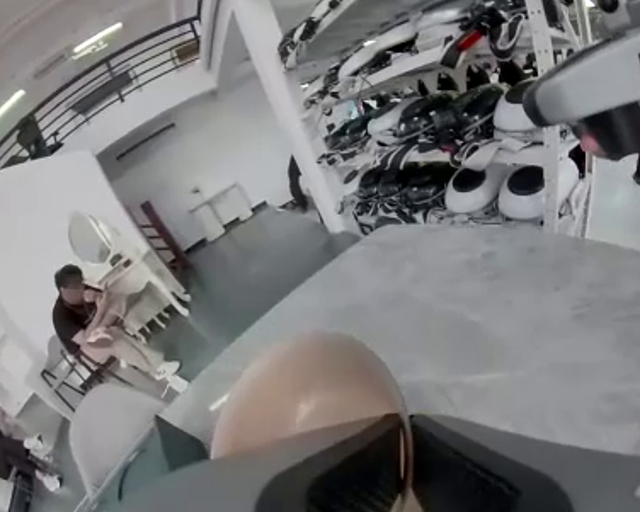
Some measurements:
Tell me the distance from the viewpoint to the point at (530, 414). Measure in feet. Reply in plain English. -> Seen from the camera, the point at (530, 414) lies at a depth of 0.5 feet.
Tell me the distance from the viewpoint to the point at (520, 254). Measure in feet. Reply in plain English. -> Seen from the camera, the point at (520, 254) lies at a depth of 1.1 feet.
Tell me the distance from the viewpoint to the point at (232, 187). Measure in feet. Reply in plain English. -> Seen from the camera, the point at (232, 187) lies at a depth of 17.9 feet.
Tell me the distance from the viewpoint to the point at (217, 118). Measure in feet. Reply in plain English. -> Seen from the camera, the point at (217, 118) lies at a depth of 16.0 feet.
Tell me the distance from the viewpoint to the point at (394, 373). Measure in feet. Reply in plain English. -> Seen from the camera, the point at (394, 373) lies at a depth of 0.9 feet.
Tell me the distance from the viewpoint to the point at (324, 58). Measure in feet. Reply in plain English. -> Seen from the camera, the point at (324, 58) lies at a depth of 6.5 feet.
